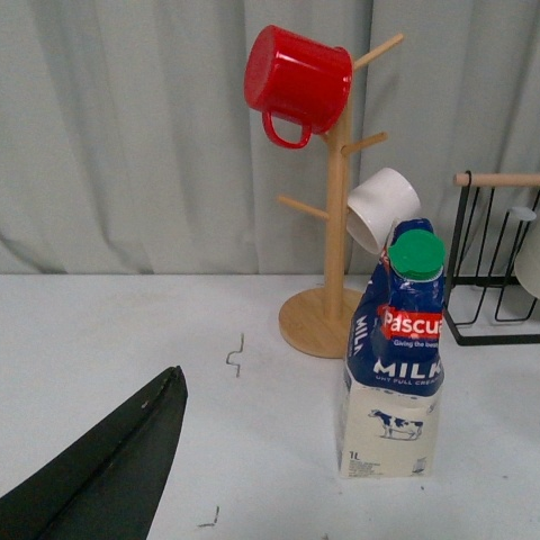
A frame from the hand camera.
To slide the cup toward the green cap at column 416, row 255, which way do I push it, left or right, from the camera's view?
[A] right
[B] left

[A] right

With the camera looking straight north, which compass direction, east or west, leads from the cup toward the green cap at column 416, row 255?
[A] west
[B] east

[B] east

